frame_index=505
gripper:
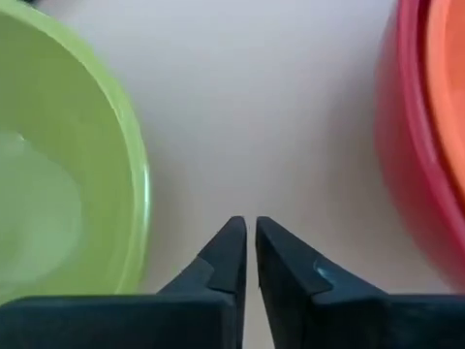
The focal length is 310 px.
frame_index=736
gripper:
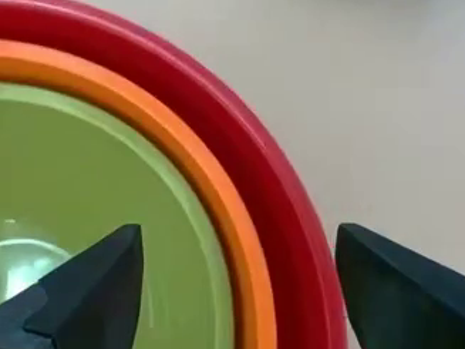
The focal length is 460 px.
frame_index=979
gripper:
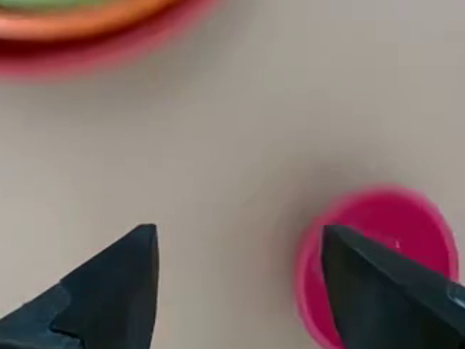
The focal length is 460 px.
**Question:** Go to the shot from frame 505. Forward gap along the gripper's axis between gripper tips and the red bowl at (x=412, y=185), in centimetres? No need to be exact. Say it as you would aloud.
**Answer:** one centimetre

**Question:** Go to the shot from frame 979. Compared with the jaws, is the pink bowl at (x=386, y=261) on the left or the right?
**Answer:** right

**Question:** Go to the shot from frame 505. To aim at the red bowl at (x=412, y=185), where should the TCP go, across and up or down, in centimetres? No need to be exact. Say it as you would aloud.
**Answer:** right by six centimetres, up by one centimetre

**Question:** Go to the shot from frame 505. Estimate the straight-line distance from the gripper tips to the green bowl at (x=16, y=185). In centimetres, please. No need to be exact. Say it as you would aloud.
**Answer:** fourteen centimetres

